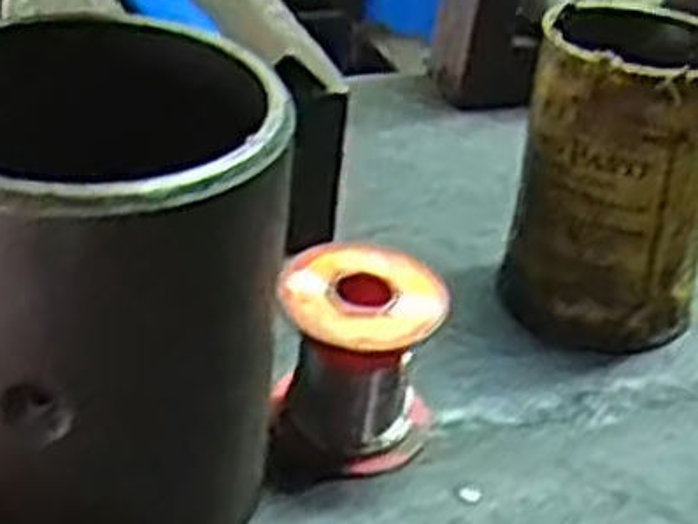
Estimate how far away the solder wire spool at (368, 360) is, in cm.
41.6
